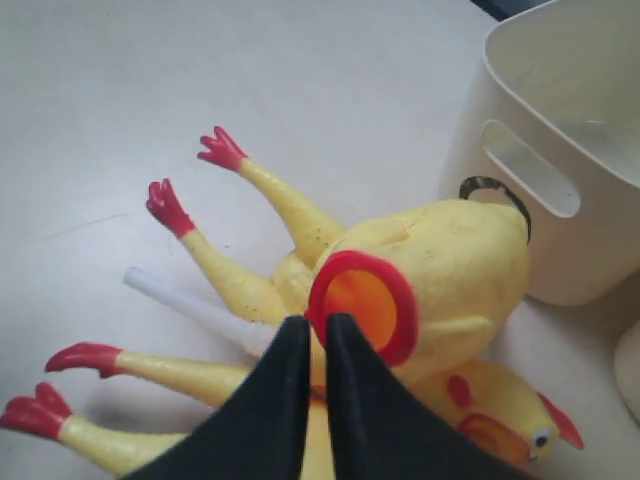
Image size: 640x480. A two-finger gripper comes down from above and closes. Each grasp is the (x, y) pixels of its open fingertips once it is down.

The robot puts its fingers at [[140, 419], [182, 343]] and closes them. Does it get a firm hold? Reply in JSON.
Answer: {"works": true}

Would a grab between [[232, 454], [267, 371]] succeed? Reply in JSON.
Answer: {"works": false, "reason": "slips"}

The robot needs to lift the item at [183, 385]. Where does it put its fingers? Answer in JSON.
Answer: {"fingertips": [[138, 411], [161, 351]]}

